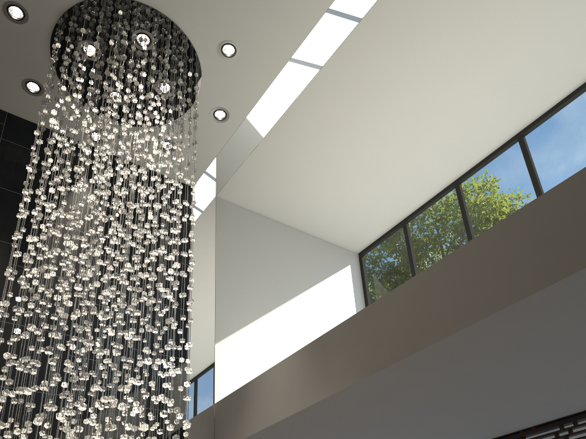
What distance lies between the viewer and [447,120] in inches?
236

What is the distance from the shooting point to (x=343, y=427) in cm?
430

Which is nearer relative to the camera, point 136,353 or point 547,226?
point 547,226

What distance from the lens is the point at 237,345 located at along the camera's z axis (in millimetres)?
5614

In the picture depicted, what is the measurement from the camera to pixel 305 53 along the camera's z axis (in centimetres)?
530

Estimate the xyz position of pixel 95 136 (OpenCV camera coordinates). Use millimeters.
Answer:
(-2061, -830, 5954)

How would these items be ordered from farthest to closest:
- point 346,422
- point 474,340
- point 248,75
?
point 248,75 > point 346,422 > point 474,340

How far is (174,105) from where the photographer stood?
5645 millimetres

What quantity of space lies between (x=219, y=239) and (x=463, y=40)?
318cm

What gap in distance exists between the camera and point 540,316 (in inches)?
113

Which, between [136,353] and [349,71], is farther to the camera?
[349,71]

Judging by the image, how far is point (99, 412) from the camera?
14.3 feet

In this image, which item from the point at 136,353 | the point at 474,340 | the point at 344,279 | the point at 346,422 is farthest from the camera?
the point at 344,279

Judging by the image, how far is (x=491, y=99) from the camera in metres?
5.82

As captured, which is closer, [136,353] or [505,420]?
[505,420]

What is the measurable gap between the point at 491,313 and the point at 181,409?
3.17m

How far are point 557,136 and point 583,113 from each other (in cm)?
30

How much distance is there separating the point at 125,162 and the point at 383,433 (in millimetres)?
3223

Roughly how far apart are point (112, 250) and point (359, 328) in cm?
178

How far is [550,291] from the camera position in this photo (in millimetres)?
2651

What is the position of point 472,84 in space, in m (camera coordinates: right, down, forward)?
(1.77, -1.29, 5.67)

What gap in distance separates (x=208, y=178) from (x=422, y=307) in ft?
12.4

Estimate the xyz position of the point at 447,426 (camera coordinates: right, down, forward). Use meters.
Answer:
(1.37, 1.81, 4.47)
